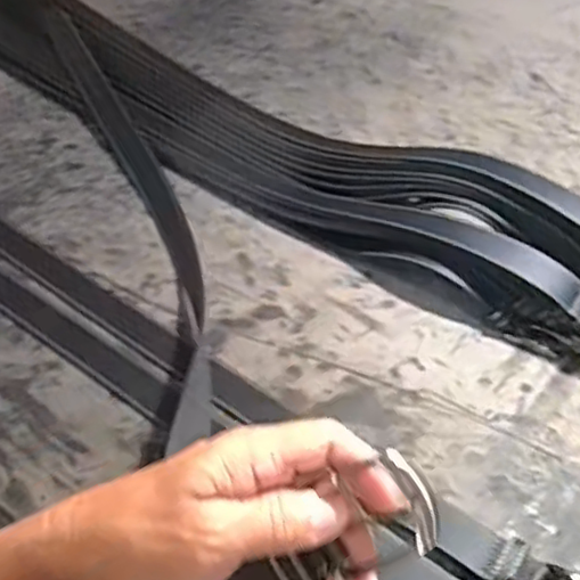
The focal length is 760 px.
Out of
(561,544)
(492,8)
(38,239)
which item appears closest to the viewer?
(561,544)

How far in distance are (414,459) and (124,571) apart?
300 millimetres

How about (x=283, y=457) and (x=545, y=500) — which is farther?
(x=545, y=500)

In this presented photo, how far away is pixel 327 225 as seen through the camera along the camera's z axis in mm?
711

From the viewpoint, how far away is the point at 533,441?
561 mm

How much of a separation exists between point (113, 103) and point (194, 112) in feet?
0.370

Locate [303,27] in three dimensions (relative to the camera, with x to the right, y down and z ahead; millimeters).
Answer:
(18, -335, 971)

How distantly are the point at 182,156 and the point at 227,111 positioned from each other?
0.069 metres

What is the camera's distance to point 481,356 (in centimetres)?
61.9

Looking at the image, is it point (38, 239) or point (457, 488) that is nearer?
point (457, 488)

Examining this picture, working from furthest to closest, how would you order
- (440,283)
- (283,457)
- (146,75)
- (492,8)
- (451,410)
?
(492,8), (146,75), (440,283), (451,410), (283,457)

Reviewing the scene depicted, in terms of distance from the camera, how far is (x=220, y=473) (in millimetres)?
312

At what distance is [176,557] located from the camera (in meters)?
0.300

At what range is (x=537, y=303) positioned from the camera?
59.3cm

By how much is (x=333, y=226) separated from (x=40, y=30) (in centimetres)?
51.2

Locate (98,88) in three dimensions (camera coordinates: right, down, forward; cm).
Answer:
(-21.9, -23.2, 88.4)

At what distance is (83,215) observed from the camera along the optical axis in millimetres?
767

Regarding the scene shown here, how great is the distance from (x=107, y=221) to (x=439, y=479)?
1.345 ft

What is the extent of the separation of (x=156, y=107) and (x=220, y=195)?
14.4 centimetres

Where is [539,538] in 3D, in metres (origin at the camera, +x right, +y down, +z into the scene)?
(0.173, 0.172, 0.514)

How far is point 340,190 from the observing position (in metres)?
0.710

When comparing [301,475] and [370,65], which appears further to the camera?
[370,65]

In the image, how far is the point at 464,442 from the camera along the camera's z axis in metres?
0.562
